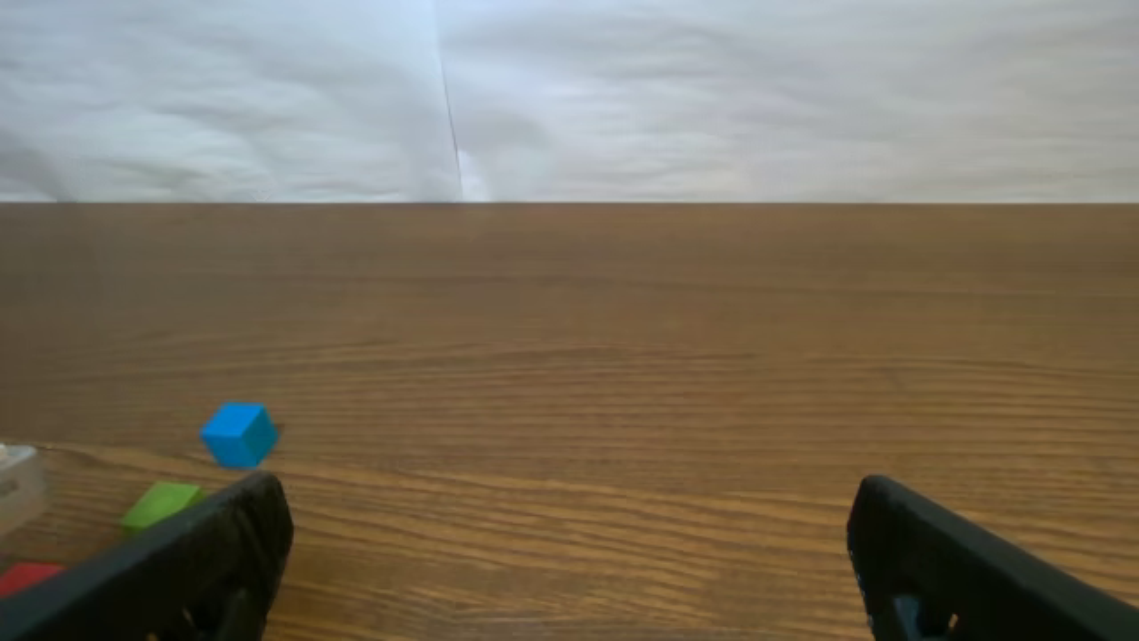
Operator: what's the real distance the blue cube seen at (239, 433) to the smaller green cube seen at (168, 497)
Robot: ~5.1 centimetres
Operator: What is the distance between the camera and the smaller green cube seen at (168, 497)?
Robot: Roughly 28.8 centimetres.
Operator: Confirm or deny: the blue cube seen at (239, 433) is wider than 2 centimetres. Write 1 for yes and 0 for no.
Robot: 1
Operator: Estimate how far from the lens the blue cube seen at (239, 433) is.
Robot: It's roughly 33.1 centimetres from the lens.
